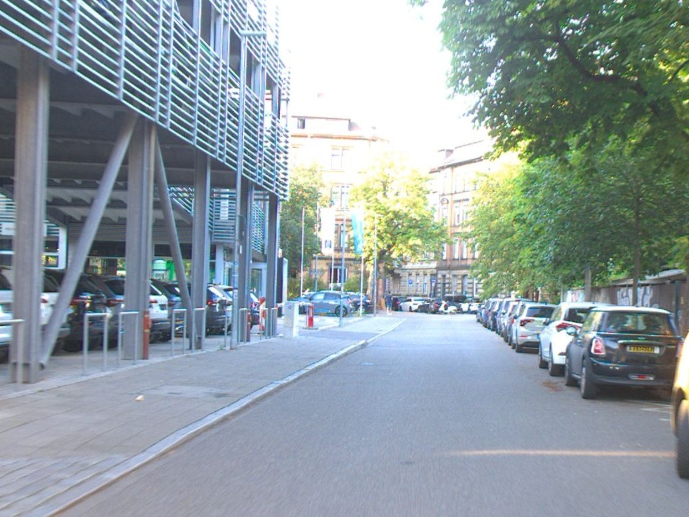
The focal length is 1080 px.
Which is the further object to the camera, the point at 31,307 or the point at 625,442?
the point at 31,307

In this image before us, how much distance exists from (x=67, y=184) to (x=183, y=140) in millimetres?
15561

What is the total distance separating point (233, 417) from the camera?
13.5 metres

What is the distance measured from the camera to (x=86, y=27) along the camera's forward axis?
17507mm

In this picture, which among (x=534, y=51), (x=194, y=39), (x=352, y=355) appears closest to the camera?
(x=534, y=51)

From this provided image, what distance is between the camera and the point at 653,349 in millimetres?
16127

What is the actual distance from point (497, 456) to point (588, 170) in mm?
19553

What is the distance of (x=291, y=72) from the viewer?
121 ft

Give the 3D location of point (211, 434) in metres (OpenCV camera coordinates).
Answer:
(-1.44, 1.84, 12.05)

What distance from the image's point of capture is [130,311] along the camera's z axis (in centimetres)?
2085

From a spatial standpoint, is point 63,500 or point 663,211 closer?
point 63,500

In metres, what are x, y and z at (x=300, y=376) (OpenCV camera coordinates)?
(-0.80, 2.06, 19.95)

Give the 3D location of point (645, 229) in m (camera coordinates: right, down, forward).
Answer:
(8.94, -0.84, 31.49)

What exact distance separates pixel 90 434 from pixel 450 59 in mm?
11844

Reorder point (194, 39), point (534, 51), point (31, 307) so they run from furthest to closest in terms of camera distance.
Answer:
1. point (194, 39)
2. point (534, 51)
3. point (31, 307)

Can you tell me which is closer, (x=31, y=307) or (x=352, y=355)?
(x=31, y=307)

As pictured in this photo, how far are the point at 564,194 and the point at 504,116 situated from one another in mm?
8866

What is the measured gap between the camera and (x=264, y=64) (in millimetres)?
31700

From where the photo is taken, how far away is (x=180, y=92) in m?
22.5

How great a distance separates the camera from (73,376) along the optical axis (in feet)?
55.8

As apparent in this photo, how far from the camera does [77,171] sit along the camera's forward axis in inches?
1456

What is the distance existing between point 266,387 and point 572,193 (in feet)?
57.3

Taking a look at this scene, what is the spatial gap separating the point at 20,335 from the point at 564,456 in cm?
862
